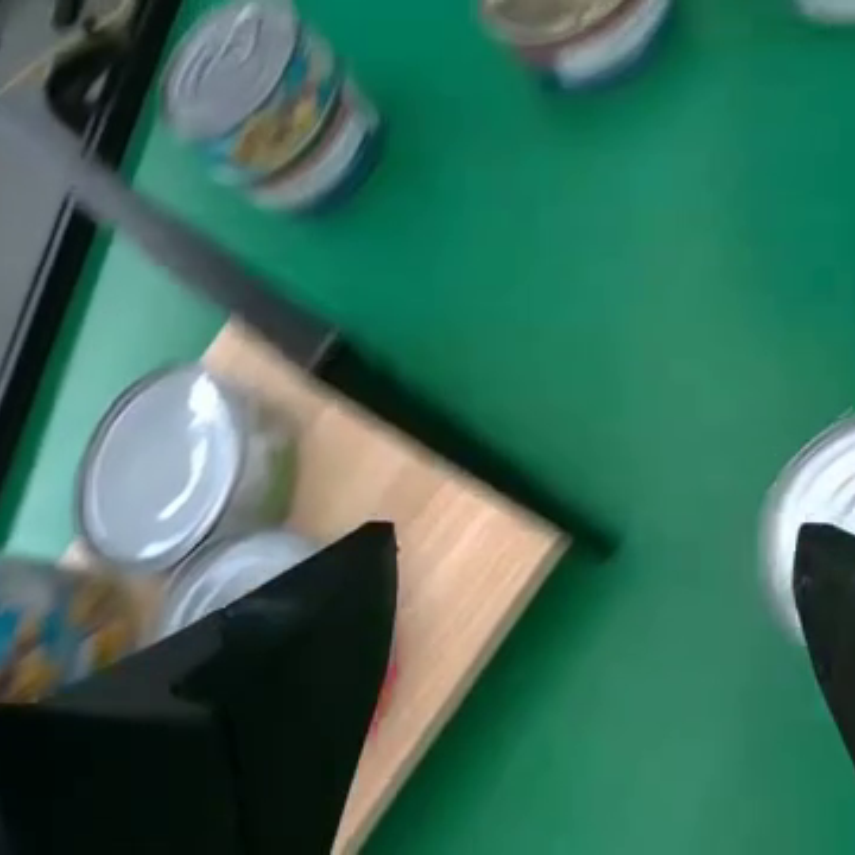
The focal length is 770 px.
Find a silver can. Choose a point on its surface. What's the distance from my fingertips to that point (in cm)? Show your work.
Where the fingertips would meet: pixel (588, 567), depth ~ 11.0 cm
Silver can: pixel (186, 473), depth ~ 28.6 cm
Forward = object depth - fingertip depth = 28.6 - 11.0 = 17.6 cm
Right of the fingertips ~ -13.4 cm
Down from the fingertips ~ -0.4 cm
Distance = sqrt(forward**2 + right**2 + down**2) = sqrt(17.6**2 + (-13.4)**2 + (-0.4)**2) = 22.1 cm
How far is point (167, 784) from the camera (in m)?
0.053
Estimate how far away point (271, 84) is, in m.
0.342
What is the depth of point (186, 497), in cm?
28.2
